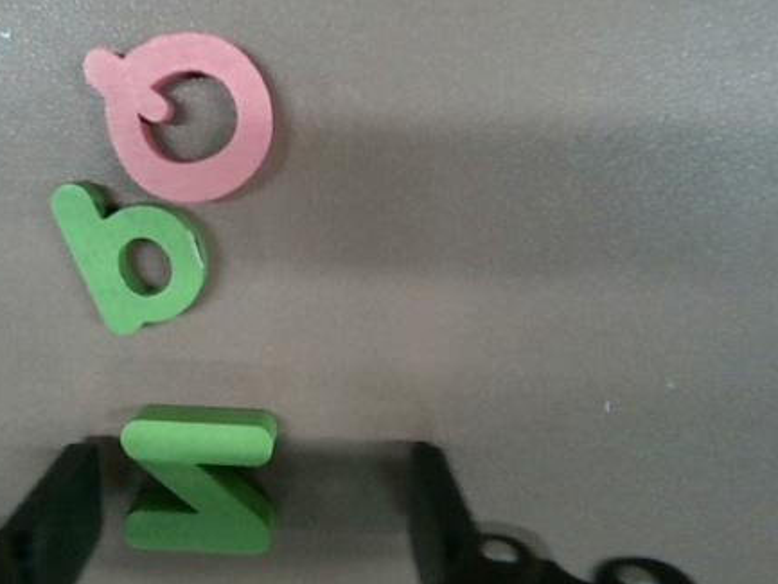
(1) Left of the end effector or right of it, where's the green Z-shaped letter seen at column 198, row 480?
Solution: That's left.
